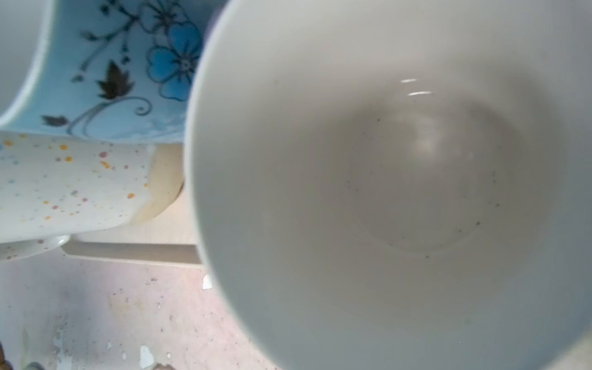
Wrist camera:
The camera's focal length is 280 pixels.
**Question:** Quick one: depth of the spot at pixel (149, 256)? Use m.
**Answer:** Approximately 0.242 metres.

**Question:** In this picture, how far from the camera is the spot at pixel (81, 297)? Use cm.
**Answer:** Approximately 30.8 centimetres.

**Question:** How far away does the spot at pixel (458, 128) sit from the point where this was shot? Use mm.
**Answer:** Approximately 108 millimetres.

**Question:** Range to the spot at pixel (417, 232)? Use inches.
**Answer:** Approximately 4.7 inches.

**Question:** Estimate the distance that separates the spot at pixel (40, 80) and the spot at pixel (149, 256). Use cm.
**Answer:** Approximately 18.6 centimetres.

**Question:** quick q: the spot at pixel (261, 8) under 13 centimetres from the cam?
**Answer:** Yes.

